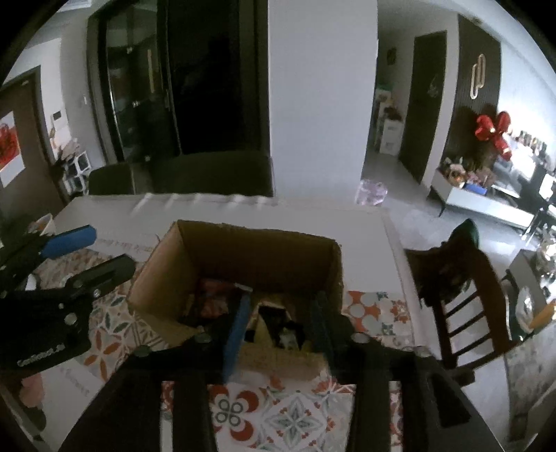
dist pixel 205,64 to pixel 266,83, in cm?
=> 53.0cm
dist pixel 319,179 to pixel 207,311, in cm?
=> 126.0cm
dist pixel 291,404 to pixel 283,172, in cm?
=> 133.6cm
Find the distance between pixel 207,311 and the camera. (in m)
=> 0.310m
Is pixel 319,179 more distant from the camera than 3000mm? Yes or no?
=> No
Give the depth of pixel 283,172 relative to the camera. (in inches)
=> 54.6in
